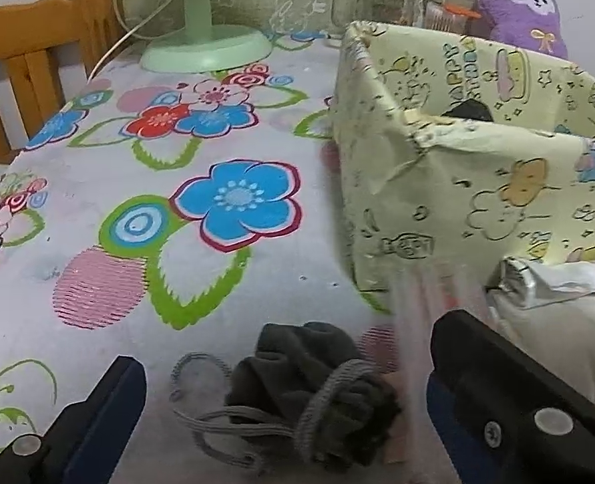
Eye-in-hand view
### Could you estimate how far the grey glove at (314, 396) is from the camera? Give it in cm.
13 centimetres

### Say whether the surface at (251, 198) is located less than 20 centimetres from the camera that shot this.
nope

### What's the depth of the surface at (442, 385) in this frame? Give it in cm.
9 centimetres

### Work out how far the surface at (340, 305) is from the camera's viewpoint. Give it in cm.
20 centimetres

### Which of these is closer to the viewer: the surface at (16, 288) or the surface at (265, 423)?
the surface at (265, 423)

